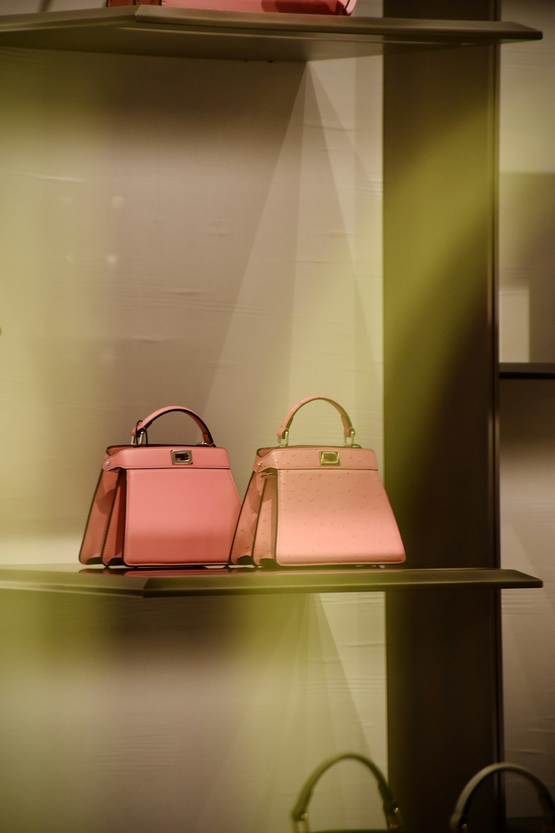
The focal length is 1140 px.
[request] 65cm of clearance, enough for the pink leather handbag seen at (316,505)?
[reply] Yes
